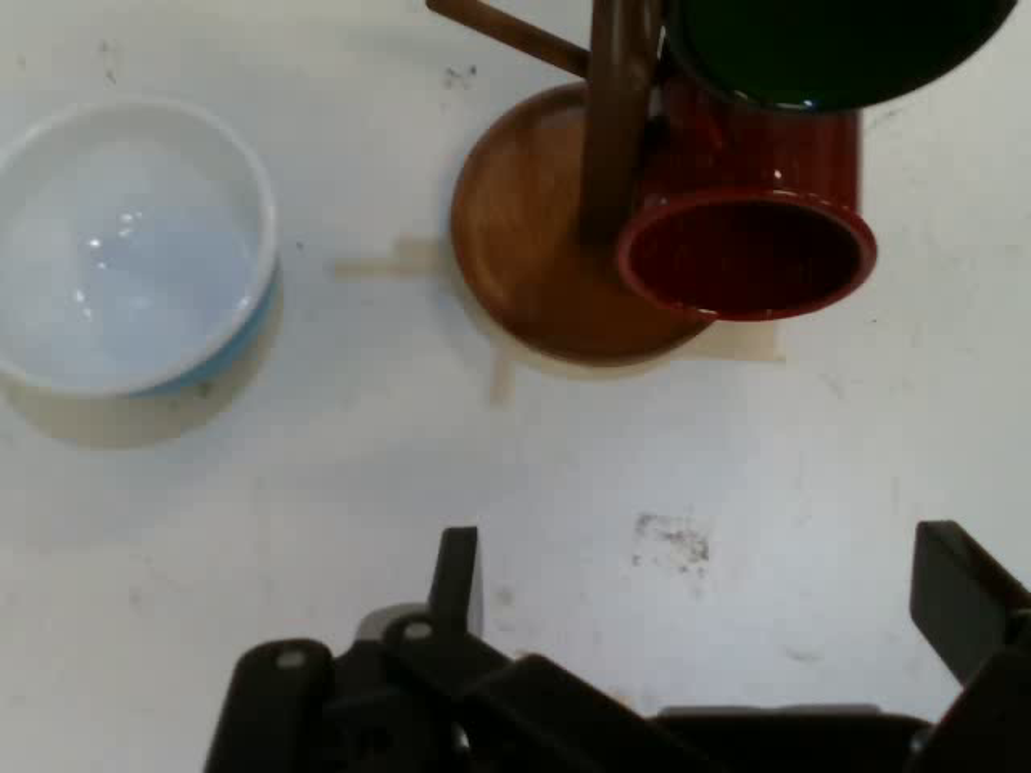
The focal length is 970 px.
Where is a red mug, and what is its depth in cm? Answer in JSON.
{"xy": [749, 232], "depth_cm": 43.6}
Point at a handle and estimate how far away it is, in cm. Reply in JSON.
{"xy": [500, 24], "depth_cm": 34.7}
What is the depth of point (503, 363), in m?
0.47
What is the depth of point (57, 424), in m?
0.48
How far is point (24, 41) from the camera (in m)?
0.54
